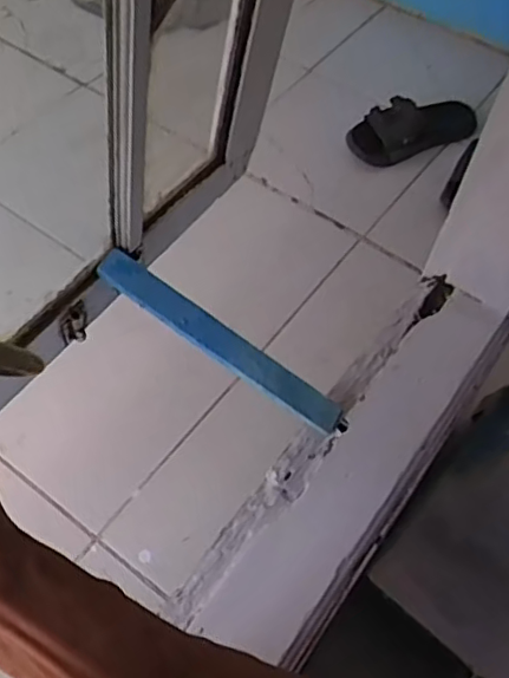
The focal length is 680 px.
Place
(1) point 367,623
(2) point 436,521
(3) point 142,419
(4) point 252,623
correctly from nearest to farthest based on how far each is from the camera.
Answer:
(4) point 252,623 → (1) point 367,623 → (2) point 436,521 → (3) point 142,419

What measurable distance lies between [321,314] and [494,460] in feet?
0.993

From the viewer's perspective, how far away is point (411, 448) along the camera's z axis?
64.6 cm

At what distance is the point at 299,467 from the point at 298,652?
16.2 centimetres

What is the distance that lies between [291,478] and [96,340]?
1.350 ft

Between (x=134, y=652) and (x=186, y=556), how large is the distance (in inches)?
22.70

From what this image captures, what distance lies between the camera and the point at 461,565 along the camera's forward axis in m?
0.858

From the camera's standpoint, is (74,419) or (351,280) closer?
(74,419)

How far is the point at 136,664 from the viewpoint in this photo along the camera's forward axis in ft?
0.985

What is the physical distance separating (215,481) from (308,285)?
412mm

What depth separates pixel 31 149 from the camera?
123.6cm

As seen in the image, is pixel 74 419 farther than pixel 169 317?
Yes

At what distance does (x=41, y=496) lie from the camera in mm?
904

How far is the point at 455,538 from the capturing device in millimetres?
877

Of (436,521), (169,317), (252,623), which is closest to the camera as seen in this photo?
(252,623)

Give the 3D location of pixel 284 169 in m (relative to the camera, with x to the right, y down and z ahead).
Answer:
(0.053, -0.308, 1.251)

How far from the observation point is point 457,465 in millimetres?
914

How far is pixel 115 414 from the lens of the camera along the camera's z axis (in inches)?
38.15

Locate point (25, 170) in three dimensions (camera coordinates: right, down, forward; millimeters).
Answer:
(-420, -309, 1240)

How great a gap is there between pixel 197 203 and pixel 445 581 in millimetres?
550

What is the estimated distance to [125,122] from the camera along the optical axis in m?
0.505

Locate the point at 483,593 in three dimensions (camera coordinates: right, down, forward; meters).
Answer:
(0.279, 0.310, 0.841)

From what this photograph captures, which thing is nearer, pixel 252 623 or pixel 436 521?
pixel 252 623
